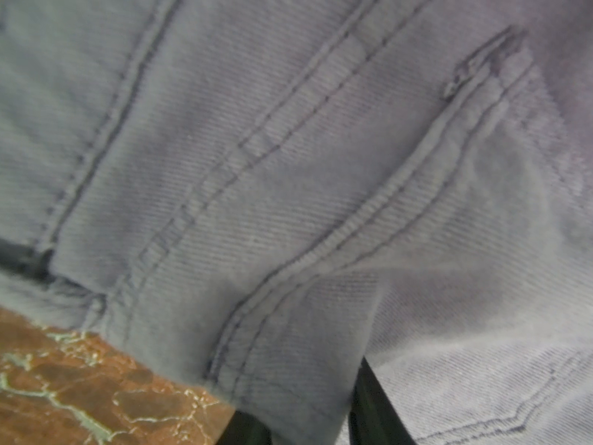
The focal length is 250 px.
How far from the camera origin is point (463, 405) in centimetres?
10.2

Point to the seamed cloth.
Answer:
[304, 193]

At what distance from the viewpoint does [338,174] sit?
0.222 ft

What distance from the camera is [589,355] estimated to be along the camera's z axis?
3.57 inches

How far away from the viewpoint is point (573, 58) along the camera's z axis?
61 mm

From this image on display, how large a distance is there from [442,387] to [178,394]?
0.348ft

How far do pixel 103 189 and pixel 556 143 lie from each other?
12.4 cm

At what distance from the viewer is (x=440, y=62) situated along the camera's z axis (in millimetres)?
64

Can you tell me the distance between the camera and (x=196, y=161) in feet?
0.221

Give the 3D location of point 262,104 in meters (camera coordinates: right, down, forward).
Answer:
(-0.009, -0.029, 0.065)

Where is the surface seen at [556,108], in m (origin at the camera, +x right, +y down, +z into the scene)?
(0.072, -0.029, 0.064)

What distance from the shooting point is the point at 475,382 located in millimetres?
97

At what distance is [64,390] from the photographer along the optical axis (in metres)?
0.100

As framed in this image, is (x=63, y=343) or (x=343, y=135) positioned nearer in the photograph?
(x=343, y=135)

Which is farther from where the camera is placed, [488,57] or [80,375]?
[80,375]

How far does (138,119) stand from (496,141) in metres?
0.095
